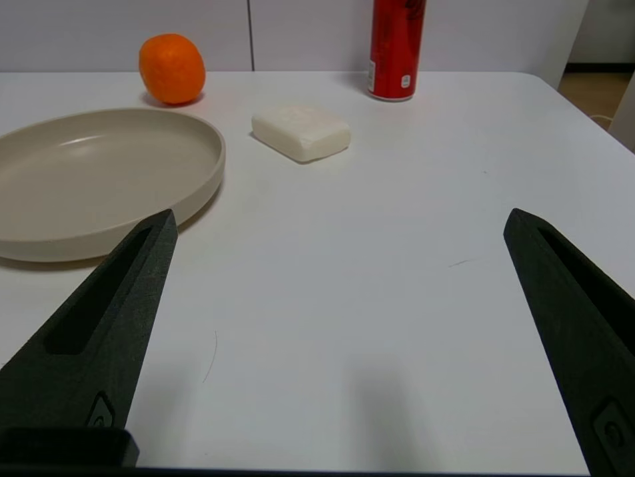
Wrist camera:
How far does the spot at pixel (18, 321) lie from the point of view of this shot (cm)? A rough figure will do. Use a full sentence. The spot at pixel (18, 321) sits 24 centimeters from the camera.
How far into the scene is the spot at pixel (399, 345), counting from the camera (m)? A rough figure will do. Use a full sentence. The camera sees the spot at pixel (399, 345) at a depth of 0.24 meters.
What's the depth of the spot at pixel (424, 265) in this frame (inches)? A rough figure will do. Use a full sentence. The camera is separated from the spot at pixel (424, 265) by 11 inches.
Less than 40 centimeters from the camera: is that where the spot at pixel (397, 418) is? Yep.
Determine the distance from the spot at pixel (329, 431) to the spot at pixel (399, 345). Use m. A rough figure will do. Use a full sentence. The spot at pixel (329, 431) and the spot at pixel (399, 345) sit about 0.06 meters from each other.
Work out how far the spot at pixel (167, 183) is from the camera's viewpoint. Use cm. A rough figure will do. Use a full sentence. The estimated depth of the spot at pixel (167, 183) from the camera is 36 centimeters.
